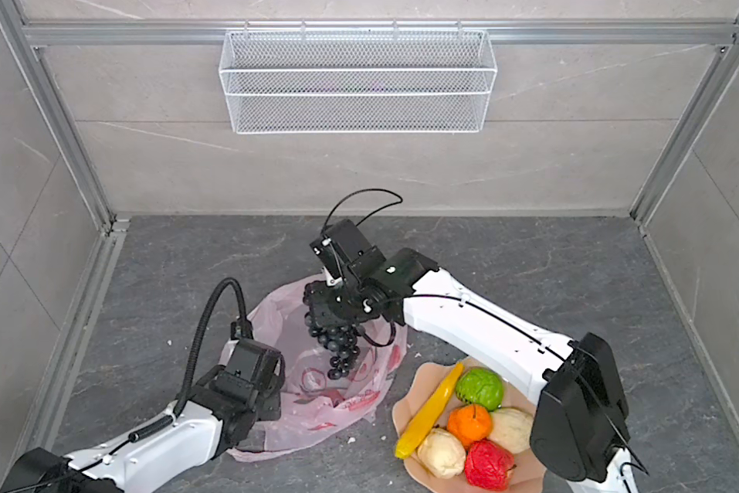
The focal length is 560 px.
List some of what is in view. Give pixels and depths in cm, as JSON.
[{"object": "white wire mesh basket", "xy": [303, 66], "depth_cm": 93.8}]
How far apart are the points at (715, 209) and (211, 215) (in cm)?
100.2
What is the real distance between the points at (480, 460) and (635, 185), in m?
0.74
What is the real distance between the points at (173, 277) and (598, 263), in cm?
86.2
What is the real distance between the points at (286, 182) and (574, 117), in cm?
59.3
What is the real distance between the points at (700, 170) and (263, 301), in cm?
87.0
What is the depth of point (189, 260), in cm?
116.1
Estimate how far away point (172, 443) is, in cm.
55.4
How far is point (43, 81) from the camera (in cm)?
99.0
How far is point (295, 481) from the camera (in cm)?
86.9
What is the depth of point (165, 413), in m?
0.58
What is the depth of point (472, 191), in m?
1.22
